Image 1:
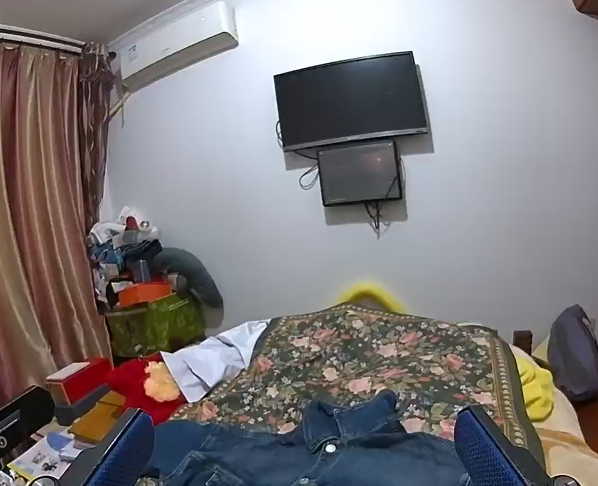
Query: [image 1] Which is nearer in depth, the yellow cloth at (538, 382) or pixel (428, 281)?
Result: The yellow cloth at (538, 382)
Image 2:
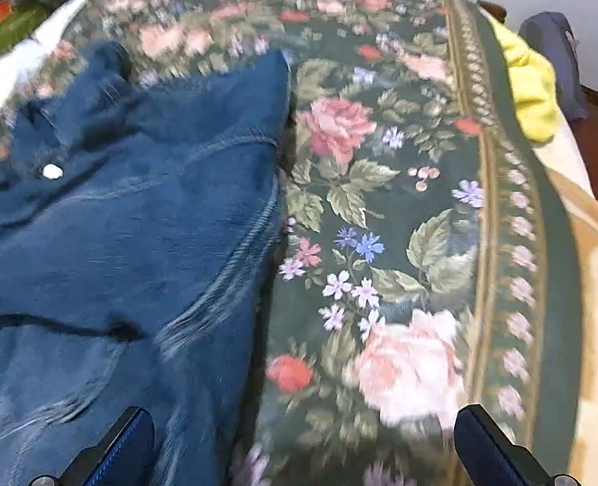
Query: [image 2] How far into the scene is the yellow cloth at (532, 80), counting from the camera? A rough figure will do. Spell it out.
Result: Thirty centimetres
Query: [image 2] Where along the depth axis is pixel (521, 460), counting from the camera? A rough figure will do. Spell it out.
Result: Seven centimetres
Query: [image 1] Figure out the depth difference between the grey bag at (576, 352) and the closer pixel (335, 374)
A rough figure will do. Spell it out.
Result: Thirty-six centimetres
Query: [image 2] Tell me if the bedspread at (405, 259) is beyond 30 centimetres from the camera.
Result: Nope
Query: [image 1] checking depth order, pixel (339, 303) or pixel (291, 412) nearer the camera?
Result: Pixel (291, 412)
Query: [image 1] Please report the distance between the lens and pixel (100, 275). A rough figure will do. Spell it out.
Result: One hundred ninety-three centimetres
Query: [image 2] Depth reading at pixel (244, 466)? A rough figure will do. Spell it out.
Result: Twelve centimetres
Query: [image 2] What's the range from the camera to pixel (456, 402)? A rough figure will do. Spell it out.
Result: Fourteen centimetres
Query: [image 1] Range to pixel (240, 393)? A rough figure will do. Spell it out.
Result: Seventy-six centimetres
